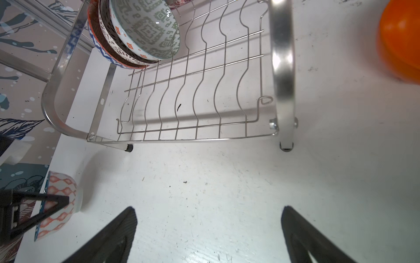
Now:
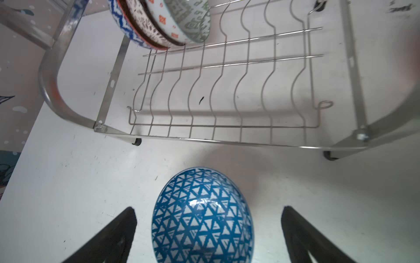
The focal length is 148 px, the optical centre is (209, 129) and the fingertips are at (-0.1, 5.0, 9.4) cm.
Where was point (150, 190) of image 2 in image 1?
[139, 189]
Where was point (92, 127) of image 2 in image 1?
[85, 138]
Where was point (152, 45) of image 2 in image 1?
[130, 66]
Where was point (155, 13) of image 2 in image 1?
[124, 42]
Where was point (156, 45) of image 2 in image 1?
[133, 65]
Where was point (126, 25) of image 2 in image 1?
[105, 54]
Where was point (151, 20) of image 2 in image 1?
[122, 47]
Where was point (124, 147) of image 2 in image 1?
[120, 154]
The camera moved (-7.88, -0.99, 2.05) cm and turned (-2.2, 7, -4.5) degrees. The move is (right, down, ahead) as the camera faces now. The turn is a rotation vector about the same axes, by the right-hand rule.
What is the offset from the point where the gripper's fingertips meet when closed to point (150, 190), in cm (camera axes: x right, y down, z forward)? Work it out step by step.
Match in image 1: (139, 189)
Lens distortion: small
Without the rotation = (139, 189) rotated by (2.2, -7, 4.5) degrees = (112, 180)
Shift in x = 112 − 150 = -38 px
Pixels from centre = 112 − 209 = -97 px
Depth = (focal length × move right − pixels from centre × move ahead) / shift = (148 × (-7.88) − (-97) × 2.05) / (-38) = (-1166.24 − (-198.85)) / (-38) = -967.39 / (-38) = 25.5 cm
Right of the camera ≈ -10.2 cm
Down from the camera ≈ 9.9 cm
From the fingertips = (right, down, depth) − fingertips = (-10.2, 9.9, 25.5) − (-0.1, 5.0, 9.4) = (-10.1, 4.9, 16.1) cm
Between the fingers? no
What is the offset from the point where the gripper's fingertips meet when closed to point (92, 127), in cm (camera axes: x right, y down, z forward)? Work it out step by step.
Match in image 1: (85, 138)
Lens distortion: small
Without the rotation = (85, 138) rotated by (2.2, -7, 4.5) degrees = (50, 121)
Shift in x = 50 − 92 = -42 px
Pixels from centre = 50 − 209 = -159 px
Depth = (focal length × move right − pixels from centre × move ahead) / shift = (148 × (-7.88) − (-159) × 2.05) / (-42) = (-1166.24 − (-325.95)) / (-42) = -840.29 / (-42) = 20.0 cm
Right of the camera = (x − centre x) × depth / focal length = (92 − 209) × 20.0 / 148 = -15.8 cm
Down from the camera = (y − centre y) × depth / focal length = (127 − 129) × 20.0 / 148 = -0.3 cm
From the fingertips = (right, down, depth) − fingertips = (-15.8, -0.3, 20.0) − (-0.1, 5.0, 9.4) = (-15.7, -5.3, 10.6) cm
Between the fingers? no
